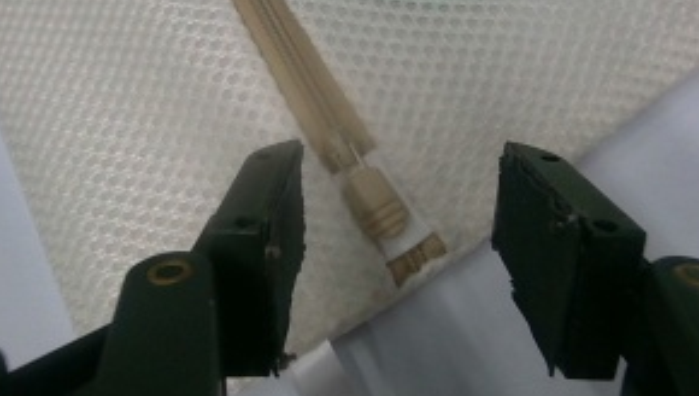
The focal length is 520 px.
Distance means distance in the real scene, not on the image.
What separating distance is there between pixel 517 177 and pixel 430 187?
0.138 feet

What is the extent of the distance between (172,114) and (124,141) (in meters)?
0.014

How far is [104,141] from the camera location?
138 millimetres

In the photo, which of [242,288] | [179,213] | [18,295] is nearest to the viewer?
[242,288]

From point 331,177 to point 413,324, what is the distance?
4.3 centimetres

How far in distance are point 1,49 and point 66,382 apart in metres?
0.135

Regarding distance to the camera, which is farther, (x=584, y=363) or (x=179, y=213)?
(x=179, y=213)

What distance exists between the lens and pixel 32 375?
2.49 inches

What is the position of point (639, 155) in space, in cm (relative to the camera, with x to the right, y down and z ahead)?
(8.0, -1.2, 14.4)

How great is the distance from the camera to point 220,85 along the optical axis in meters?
0.146

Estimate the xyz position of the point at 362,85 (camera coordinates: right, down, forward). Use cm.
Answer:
(0.4, -3.2, 14.6)

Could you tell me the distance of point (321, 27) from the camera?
0.150 m

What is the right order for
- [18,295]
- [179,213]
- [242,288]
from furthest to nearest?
[18,295]
[179,213]
[242,288]

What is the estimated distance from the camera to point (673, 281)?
0.069m

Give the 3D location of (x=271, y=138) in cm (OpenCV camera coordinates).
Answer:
(-2.0, -1.5, 13.5)

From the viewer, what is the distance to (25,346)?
0.141 m

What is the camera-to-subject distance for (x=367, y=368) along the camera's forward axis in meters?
0.135

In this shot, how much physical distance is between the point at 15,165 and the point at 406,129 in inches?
4.39

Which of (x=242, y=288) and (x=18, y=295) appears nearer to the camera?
(x=242, y=288)

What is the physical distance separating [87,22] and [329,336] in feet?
0.384

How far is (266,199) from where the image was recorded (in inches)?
3.23

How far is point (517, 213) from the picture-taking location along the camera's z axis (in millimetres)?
96
